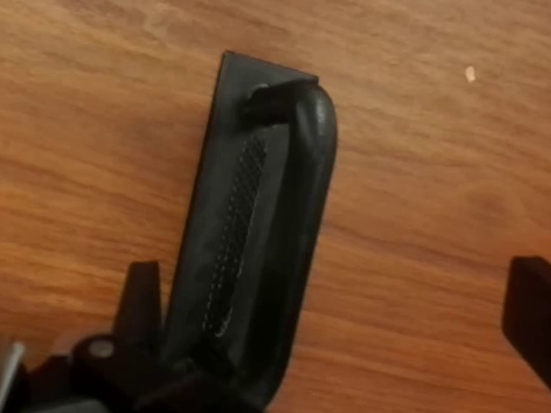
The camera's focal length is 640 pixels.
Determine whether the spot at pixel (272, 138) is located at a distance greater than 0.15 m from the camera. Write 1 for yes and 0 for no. 1
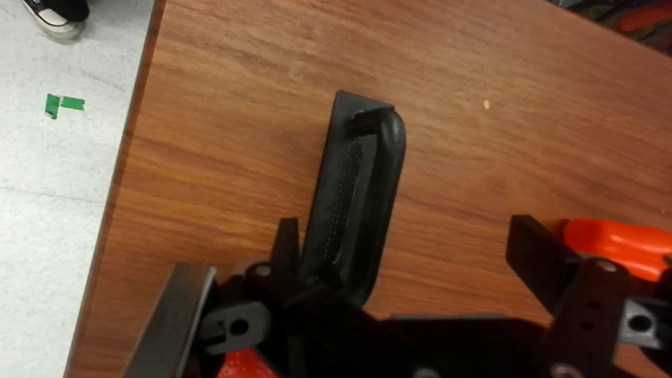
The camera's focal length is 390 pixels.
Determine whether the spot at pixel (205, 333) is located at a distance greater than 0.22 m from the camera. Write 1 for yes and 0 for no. 0
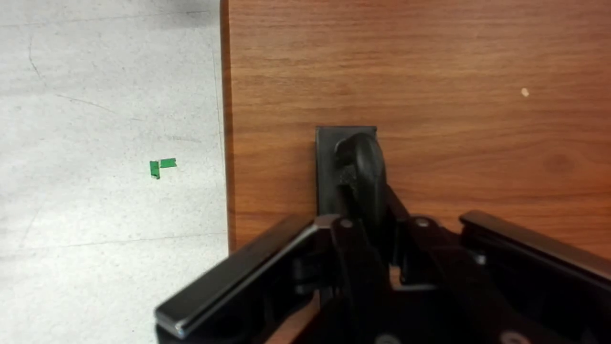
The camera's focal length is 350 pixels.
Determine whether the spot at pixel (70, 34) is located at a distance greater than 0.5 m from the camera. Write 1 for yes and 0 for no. 1
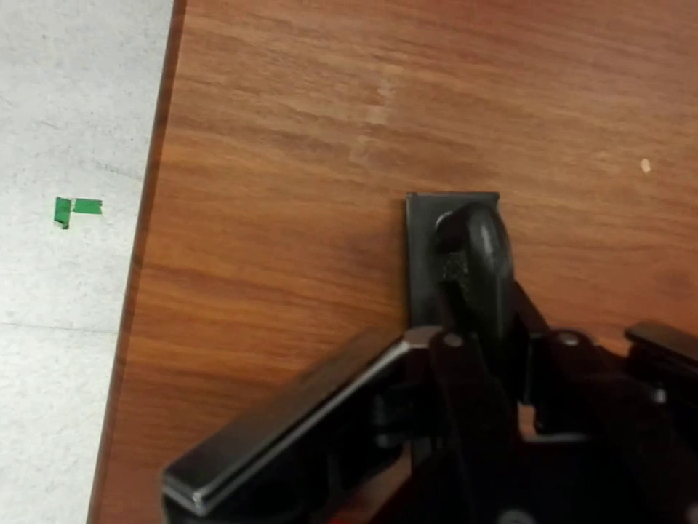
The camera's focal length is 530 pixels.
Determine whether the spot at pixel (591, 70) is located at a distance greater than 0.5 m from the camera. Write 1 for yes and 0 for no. 0
